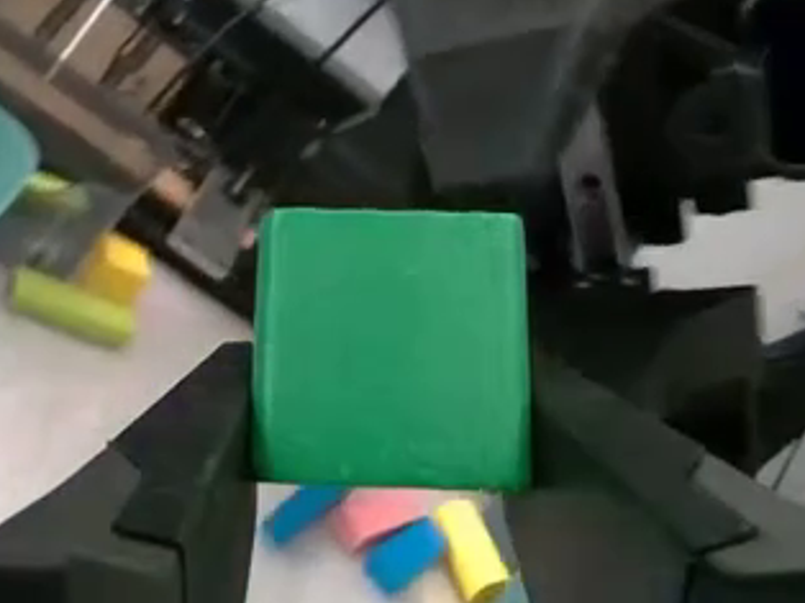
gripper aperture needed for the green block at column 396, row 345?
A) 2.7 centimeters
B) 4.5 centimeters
A) 2.7 centimeters
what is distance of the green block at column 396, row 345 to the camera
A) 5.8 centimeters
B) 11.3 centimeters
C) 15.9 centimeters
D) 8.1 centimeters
D) 8.1 centimeters
